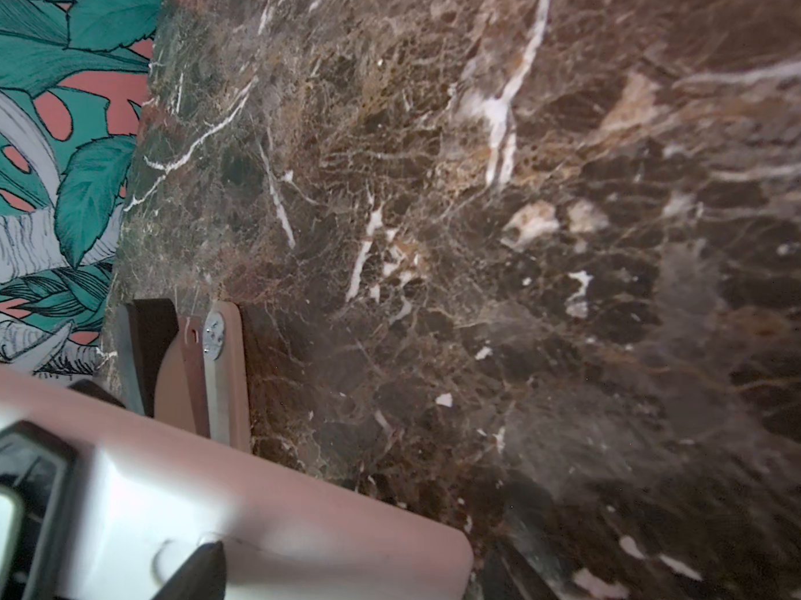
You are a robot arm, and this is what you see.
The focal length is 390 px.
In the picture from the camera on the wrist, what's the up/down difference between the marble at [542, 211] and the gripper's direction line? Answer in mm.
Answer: 67 mm up.
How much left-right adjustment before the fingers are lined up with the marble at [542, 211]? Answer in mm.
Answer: 60 mm to the right.
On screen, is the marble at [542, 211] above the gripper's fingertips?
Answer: Yes.
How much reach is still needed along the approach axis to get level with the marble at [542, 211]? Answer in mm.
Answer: 59 mm.
